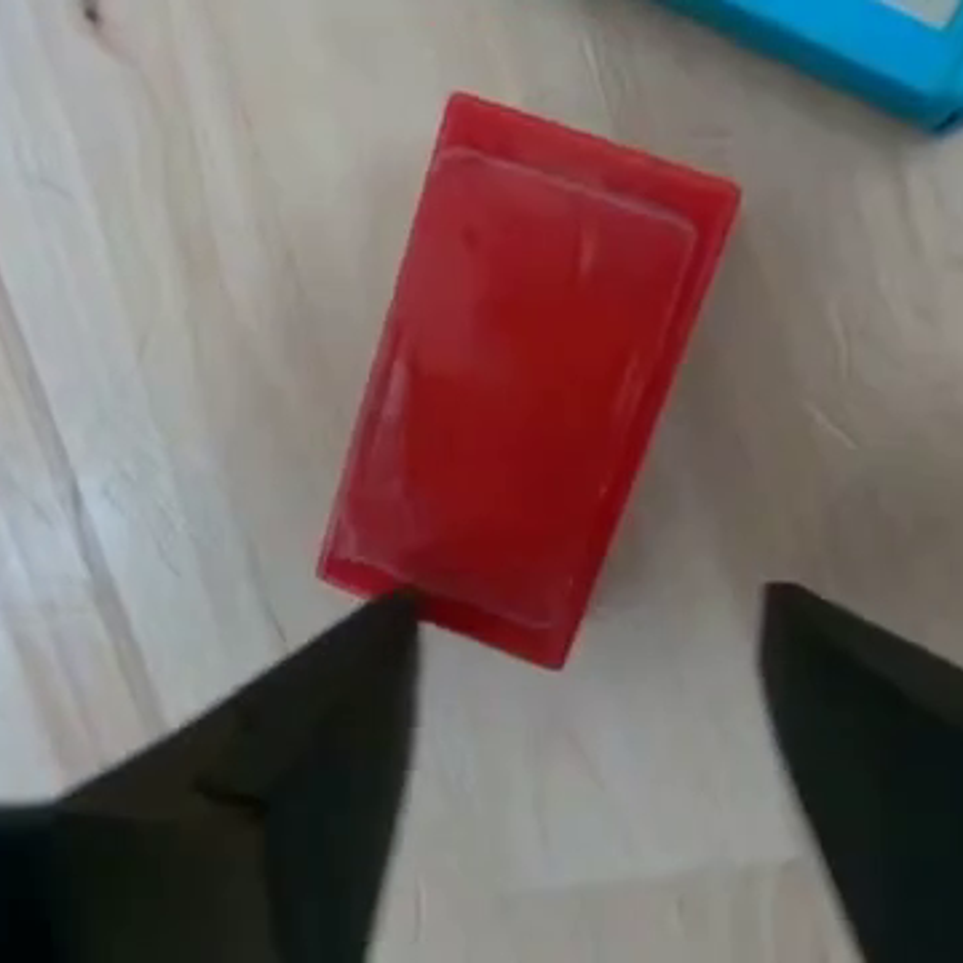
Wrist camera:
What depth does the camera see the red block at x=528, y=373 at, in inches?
Approx. 3.9 inches
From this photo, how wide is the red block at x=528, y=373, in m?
Approx. 0.034 metres
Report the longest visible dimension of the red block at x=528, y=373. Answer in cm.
Approx. 5.9 centimetres
